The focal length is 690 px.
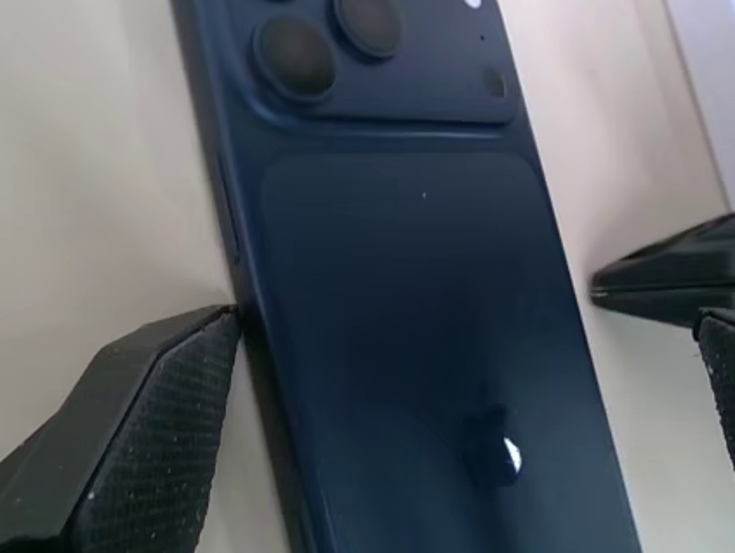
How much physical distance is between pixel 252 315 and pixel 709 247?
10.4cm

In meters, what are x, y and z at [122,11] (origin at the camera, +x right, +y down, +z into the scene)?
(-0.037, -0.040, 0.104)

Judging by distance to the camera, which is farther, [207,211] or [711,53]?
[711,53]

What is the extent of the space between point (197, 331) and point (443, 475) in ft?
0.16

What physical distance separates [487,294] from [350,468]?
4.6cm

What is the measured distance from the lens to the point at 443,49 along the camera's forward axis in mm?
137

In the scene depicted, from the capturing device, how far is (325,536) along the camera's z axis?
9.7 centimetres

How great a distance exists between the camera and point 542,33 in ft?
0.58

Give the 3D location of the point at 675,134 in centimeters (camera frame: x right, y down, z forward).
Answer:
(9.8, -4.5, 21.3)

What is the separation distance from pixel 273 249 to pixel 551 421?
0.07m

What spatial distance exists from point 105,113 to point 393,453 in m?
0.07

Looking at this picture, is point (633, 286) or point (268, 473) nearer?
point (268, 473)

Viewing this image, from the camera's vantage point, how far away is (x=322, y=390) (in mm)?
102

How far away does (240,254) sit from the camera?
103 millimetres

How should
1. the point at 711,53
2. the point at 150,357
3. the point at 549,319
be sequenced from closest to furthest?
the point at 150,357, the point at 549,319, the point at 711,53

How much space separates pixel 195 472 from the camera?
0.275ft

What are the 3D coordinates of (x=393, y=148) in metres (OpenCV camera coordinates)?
(0.005, -0.023, 0.122)

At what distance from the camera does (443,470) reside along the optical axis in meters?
0.11

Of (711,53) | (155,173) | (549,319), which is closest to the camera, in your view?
(155,173)

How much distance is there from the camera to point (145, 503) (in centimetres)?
7.0

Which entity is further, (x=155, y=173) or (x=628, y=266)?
(x=628, y=266)

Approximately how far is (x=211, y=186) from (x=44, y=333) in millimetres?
32

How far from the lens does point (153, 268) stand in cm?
10.0
